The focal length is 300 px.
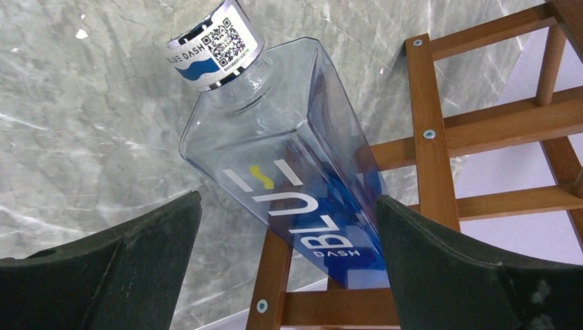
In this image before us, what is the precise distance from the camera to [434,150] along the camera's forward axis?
19.2 centimetres

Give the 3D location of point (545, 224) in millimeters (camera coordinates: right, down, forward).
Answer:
(339, 83, 403)

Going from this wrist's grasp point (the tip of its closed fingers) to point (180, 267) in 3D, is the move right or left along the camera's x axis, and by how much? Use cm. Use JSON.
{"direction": "left", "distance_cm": 4.3}

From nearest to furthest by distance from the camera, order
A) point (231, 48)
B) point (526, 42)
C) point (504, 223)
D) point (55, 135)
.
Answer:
point (231, 48) → point (55, 135) → point (526, 42) → point (504, 223)

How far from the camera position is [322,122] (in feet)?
0.376

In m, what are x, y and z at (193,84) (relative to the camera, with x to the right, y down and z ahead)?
(-0.036, -0.028, 0.105)

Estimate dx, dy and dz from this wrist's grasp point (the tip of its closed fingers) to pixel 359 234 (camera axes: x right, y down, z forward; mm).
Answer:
(41, 21, 16)

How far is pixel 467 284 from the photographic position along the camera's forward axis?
67mm

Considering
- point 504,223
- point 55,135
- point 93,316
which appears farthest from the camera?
point 504,223

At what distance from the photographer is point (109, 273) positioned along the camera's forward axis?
0.260 ft

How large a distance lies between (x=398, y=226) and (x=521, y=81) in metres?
0.427

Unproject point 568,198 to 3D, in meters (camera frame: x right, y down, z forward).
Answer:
(0.219, 0.028, 0.237)

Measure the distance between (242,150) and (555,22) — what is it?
260 mm

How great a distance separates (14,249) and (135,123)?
9.8 centimetres

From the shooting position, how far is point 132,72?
0.161m

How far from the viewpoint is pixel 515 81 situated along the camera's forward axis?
414 millimetres

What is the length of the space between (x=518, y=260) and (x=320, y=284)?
0.341 metres

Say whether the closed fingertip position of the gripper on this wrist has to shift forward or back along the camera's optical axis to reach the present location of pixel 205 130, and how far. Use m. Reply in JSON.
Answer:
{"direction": "back", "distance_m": 0.033}

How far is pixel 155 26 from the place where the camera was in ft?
0.515

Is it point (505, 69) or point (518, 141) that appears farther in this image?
point (505, 69)

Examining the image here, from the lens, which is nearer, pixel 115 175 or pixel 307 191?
pixel 307 191

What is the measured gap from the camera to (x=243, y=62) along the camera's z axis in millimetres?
101

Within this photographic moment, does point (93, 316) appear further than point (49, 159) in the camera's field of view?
No

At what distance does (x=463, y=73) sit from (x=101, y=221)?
1.268 feet

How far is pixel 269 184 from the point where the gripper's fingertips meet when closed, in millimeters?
23

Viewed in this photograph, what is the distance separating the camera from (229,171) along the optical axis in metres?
0.124

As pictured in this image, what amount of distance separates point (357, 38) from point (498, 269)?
217 mm
